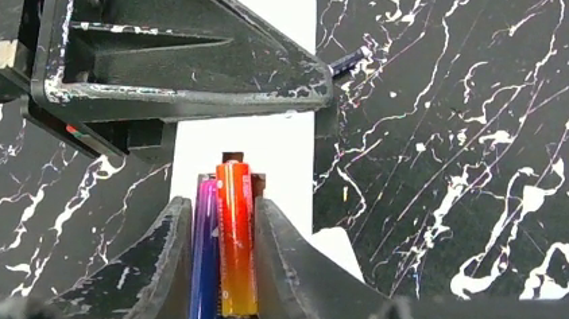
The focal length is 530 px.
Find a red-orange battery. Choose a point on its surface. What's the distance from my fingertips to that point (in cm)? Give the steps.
Where the fingertips would meet: at (225, 214), depth ~ 14.9 cm
Red-orange battery: at (233, 174), depth ~ 15.4 cm
Ahead = object depth - fingertip depth = 15.4 - 14.9 = 0.5 cm
Right of the fingertips ~ 0.2 cm
Down from the fingertips ~ -1.1 cm
Total distance = sqrt(ahead**2 + right**2 + down**2) = sqrt(0.5**2 + 0.2**2 + (-1.1)**2) = 1.2 cm
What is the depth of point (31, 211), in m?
0.44
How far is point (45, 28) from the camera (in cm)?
15.8
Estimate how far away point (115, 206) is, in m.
0.42
